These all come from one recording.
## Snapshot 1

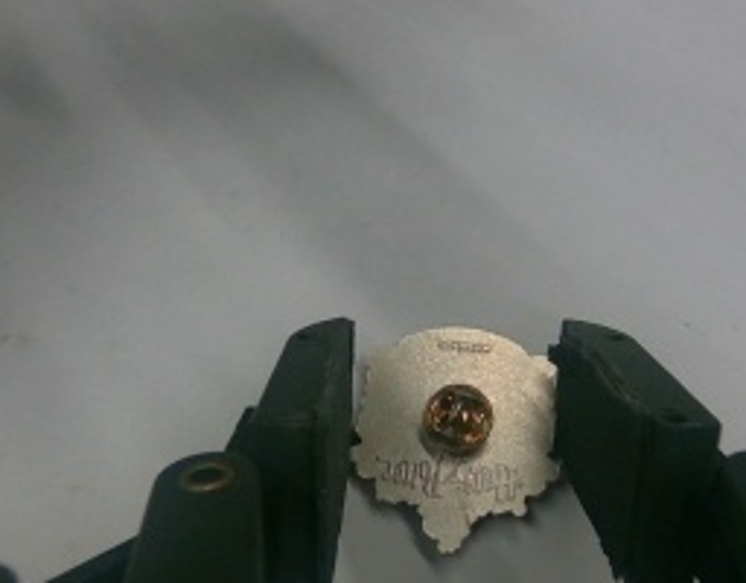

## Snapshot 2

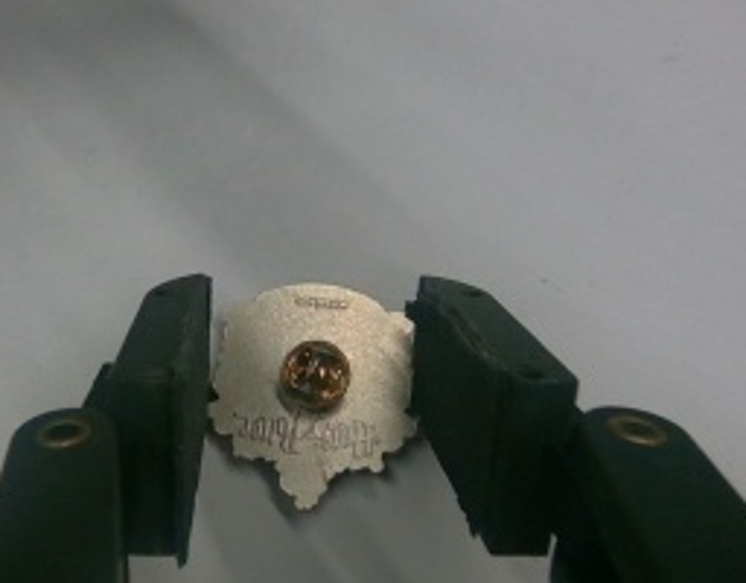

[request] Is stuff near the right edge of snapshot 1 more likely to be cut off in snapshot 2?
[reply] no
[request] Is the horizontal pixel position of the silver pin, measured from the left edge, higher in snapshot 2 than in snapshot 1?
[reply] no
